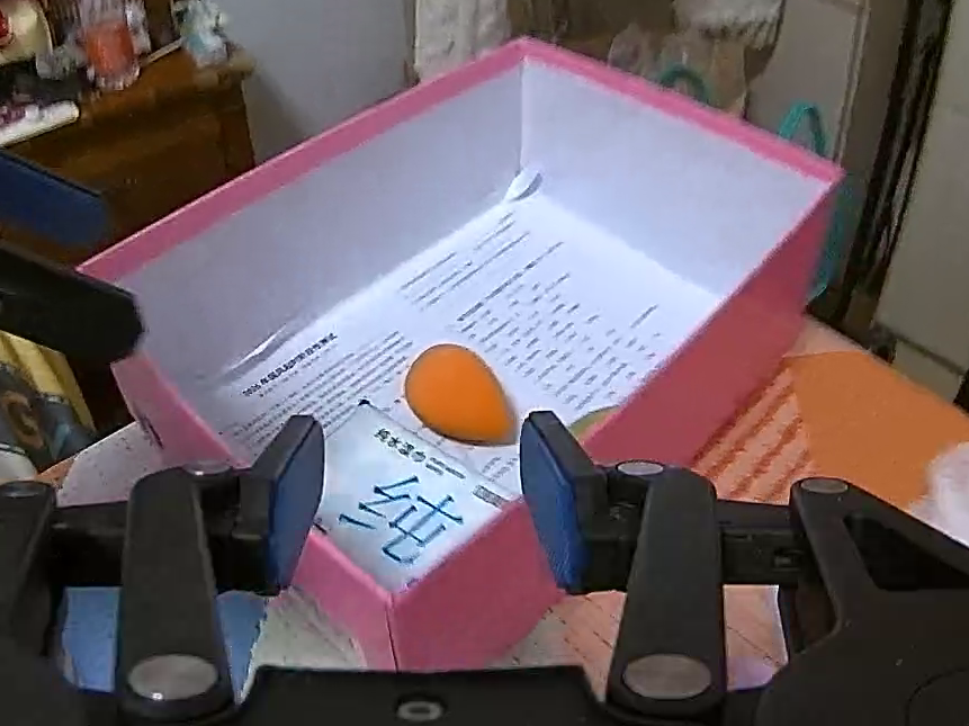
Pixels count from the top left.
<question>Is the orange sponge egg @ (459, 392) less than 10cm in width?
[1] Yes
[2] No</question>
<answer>[1] Yes</answer>
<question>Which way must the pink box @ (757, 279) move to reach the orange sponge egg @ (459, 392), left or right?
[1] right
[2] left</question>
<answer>[2] left</answer>
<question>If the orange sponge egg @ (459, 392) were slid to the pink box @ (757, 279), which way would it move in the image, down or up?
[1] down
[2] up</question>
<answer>[2] up</answer>
